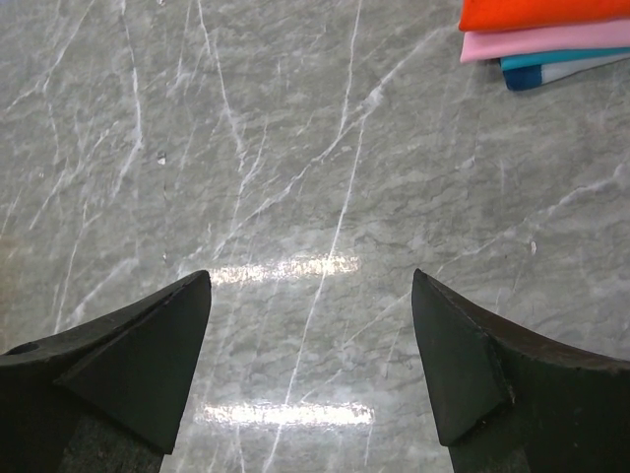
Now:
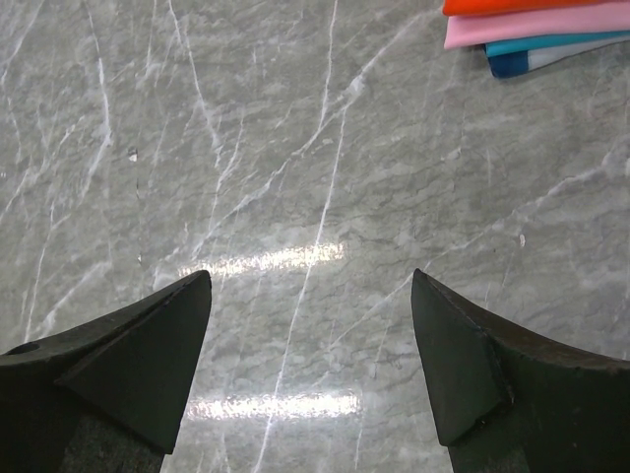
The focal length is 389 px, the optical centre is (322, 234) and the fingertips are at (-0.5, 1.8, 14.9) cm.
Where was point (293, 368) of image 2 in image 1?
[308, 365]
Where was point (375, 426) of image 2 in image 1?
[385, 424]
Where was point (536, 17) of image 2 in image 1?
[550, 33]
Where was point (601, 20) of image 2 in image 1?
[614, 36]
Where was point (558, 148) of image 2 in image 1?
[570, 158]
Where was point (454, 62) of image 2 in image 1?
[470, 75]
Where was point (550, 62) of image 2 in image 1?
[564, 76]
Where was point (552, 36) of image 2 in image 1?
[565, 52]
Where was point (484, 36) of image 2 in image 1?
[499, 51]
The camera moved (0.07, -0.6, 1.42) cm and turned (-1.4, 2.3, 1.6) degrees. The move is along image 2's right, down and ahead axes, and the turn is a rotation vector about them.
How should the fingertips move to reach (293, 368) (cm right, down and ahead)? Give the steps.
In image 1: (308, 365)
Lens distortion: small
Corrected for the turn = (308, 365) rotated by (1.4, -2.3, -1.6) degrees = (296, 355)
Parallax in y = 355 - 368 = -13 px
Pixels from centre = 355 - 234 = 121 px
Depth = (focal length · move down - pixels from centre · move ahead) / parallax = (389 · (-0.6) - 121 · 1.42) / (-13) = (-233.4 - 171.82) / (-13) = -405.22 / (-13) = 31.2 cm
Right of the camera = (x - centre x) · depth / focal length = (293 - 322) · 31.2 / 389 = -2.3 cm
Down from the camera = (y - centre y) · depth / focal length = (368 - 234) · 31.2 / 389 = 10.7 cm
From the fingertips = (right, down, depth) - fingertips = (-2.3, 10.7, 31.2) - (-0.5, 1.8, 14.9) = (-1.8, 8.9, 16.3) cm
Between the fingers? no
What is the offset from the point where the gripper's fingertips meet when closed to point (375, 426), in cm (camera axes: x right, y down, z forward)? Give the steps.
In image 1: (385, 424)
Lens distortion: small
Corrected for the turn = (385, 424) rotated by (1.4, -2.3, -1.6) degrees = (373, 410)
Parallax in y = 410 - 426 = -16 px
Pixels from centre = 410 - 234 = 176 px
Depth = (focal length · move down - pixels from centre · move ahead) / parallax = (389 · (-0.6) - 176 · 1.42) / (-16) = (-233.4 - 249.92) / (-16) = -483.32 / (-16) = 30.2 cm
Right of the camera = (x - centre x) · depth / focal length = (375 - 322) · 30.2 / 389 = 4.1 cm
Down from the camera = (y - centre y) · depth / focal length = (426 - 234) · 30.2 / 389 = 14.9 cm
From the fingertips = (right, down, depth) - fingertips = (4.1, 14.9, 30.2) - (-0.5, 1.8, 14.9) = (4.6, 13.1, 15.3) cm
Between the fingers? no
